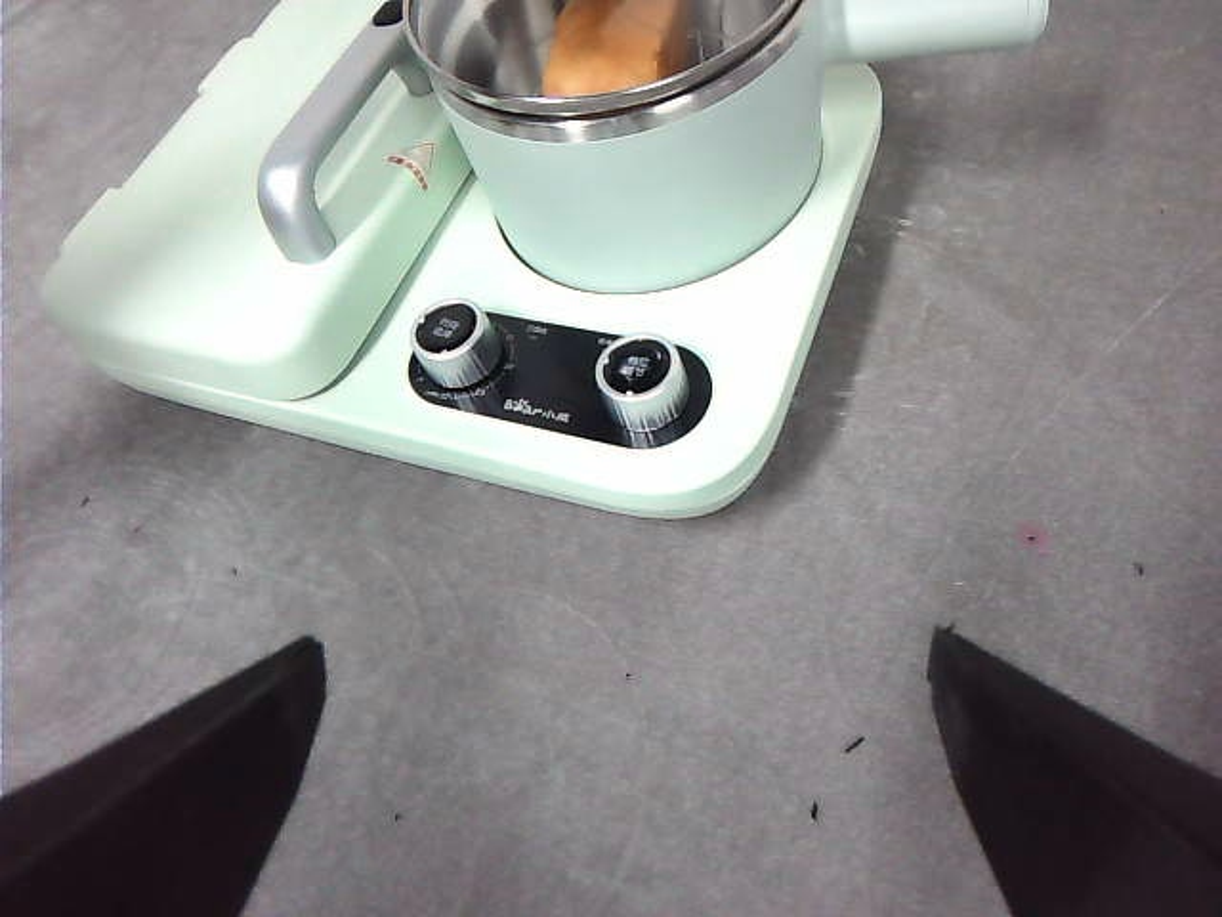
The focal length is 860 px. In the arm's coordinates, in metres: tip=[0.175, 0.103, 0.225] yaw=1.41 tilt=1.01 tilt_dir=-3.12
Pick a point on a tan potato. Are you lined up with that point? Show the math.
Tan potato: pixel (615, 48)
Spot straight below the gripper: (799, 897)
Error right in the picture ≈ -0.021 m
Error up in the picture ≈ 0.264 m
Picture right, in the arm's axes = (cos(yaw), sin(yaw)) = (cos(1.41), sin(1.41)) = (0.160, 0.987)
Picture up, in the arm's axes = (-sin(yaw), cos(yaw)) = (-0.987, 0.160)
Move = error right × picture right + error up × picture up = -0.021 × (0.160, 0.987) + 0.264 × (-0.987, 0.160) = (-0.264, 0.022) m
Goal = tip + move = (0.175, 0.103) + (-0.264, 0.022) = (-0.089, 0.125) m
Distance to move = √((-0.264)² + 0.022²) = 0.265 m
Lined up (within 0.02 m)? 0.265 ≥ 0.02, so no
